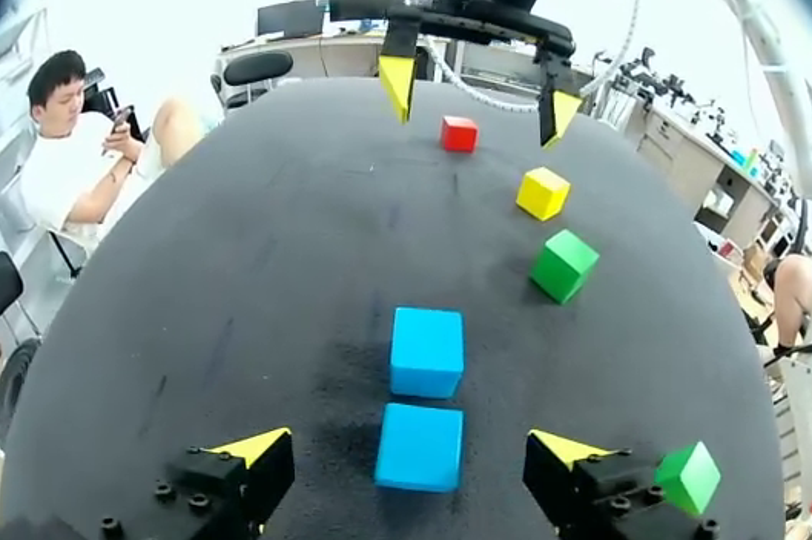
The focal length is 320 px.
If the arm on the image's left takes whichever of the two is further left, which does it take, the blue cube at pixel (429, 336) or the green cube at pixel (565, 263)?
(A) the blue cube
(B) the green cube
A
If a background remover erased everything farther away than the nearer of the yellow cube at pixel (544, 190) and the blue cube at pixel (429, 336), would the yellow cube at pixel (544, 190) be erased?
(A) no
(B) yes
B
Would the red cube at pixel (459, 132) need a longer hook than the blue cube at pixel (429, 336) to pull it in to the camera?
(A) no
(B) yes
B
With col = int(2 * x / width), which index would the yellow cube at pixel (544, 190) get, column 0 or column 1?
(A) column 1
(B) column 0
A
